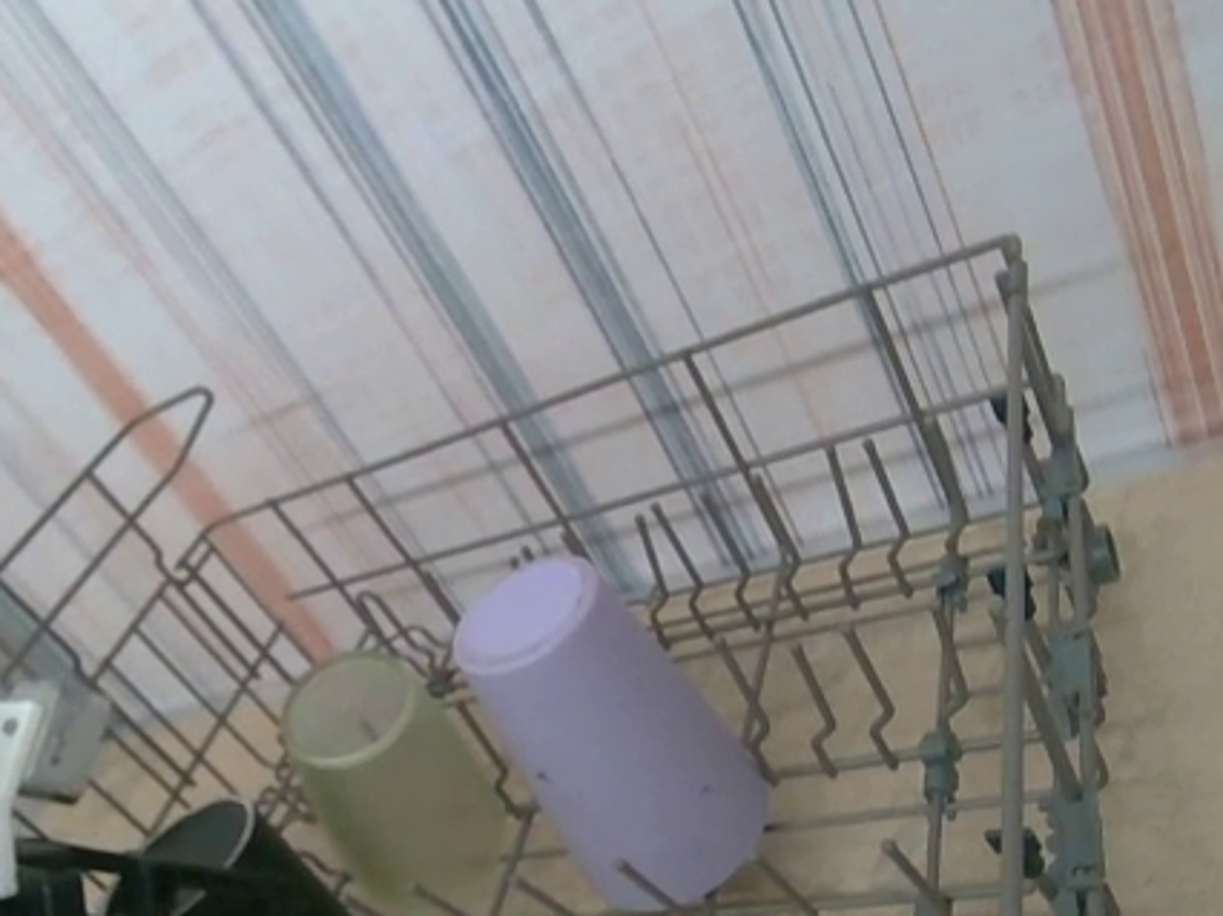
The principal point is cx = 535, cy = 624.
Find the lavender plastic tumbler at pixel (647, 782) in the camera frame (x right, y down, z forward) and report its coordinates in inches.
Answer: (1.6, 2.3, 16.3)
